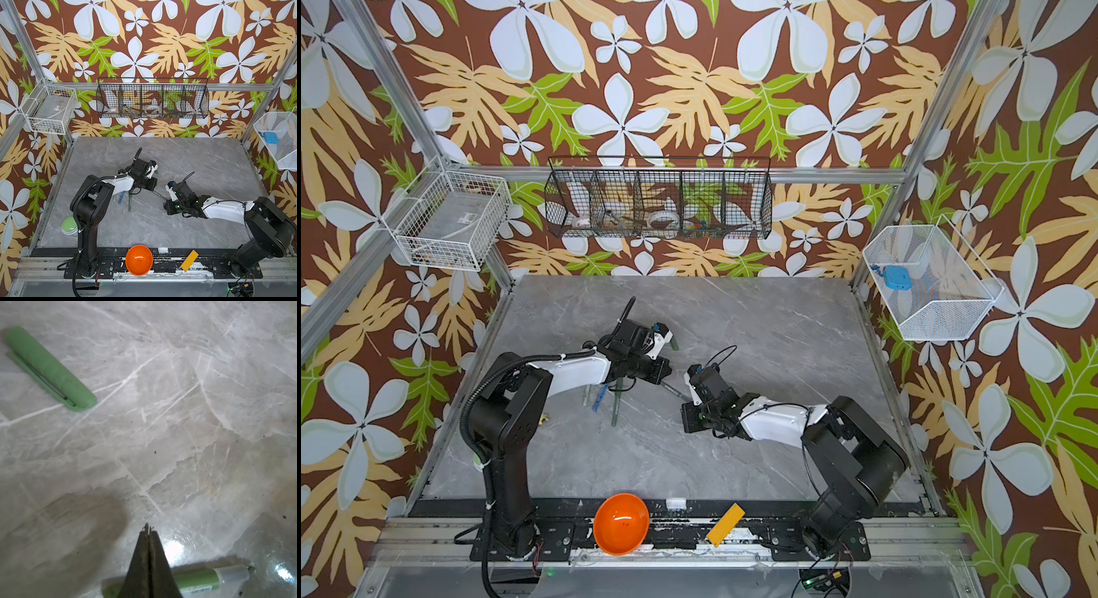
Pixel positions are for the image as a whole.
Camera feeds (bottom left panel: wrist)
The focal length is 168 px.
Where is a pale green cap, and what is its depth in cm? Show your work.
Location: (50, 370)
Edge pixels: (36, 382), (57, 359)
Size in the image = sqrt((57 - 36)^2 + (382 - 359)^2) = 31 px
Actual size ≈ 1.9 cm
Depth = focal length * actual size / size in the image = 168 * 1.9 / 31 = 10.3 cm
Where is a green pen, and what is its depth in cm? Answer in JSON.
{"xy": [207, 580], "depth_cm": 11.9}
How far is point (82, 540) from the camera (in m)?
0.104
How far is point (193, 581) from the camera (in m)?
0.116
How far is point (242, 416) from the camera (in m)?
0.168
